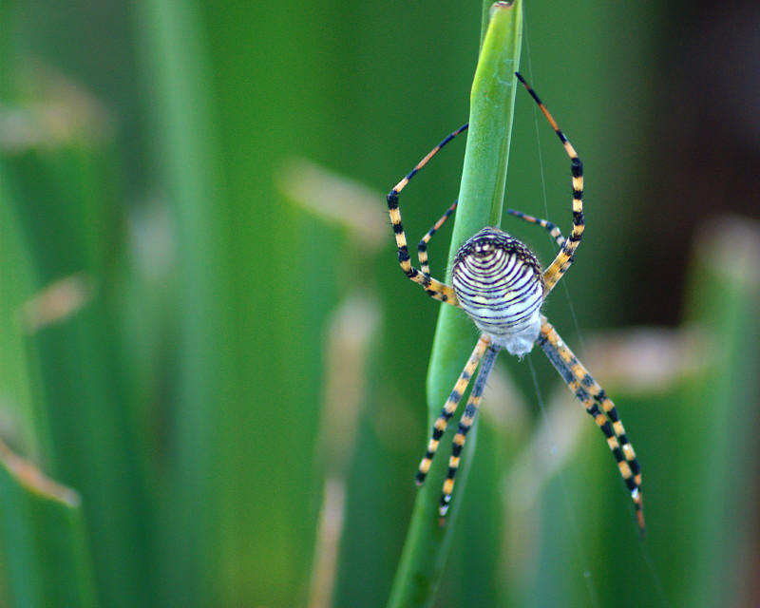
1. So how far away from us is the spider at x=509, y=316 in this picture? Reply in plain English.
From the look of it, the spider at x=509, y=316 is 14.6 centimeters from the camera.
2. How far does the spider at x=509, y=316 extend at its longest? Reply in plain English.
The estimate for the length of the spider at x=509, y=316 is 5.6 centimeters.
